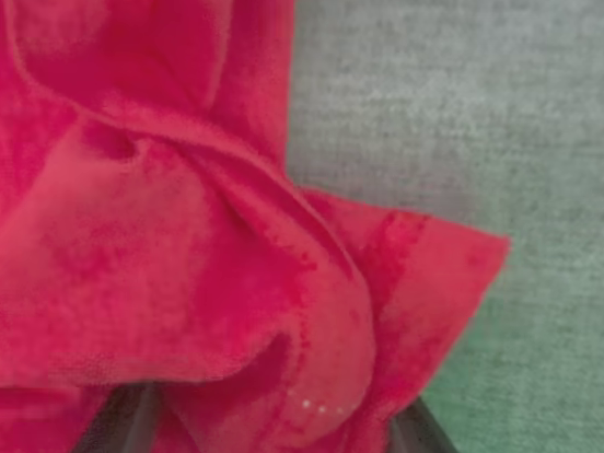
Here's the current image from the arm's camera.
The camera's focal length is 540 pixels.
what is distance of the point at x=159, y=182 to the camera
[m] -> 0.079 m
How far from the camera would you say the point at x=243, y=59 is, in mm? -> 84 mm
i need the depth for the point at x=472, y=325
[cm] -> 8.9 cm
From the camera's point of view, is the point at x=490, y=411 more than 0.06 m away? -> yes
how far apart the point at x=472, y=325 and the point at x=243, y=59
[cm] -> 5.6 cm
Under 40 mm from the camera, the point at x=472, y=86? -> no
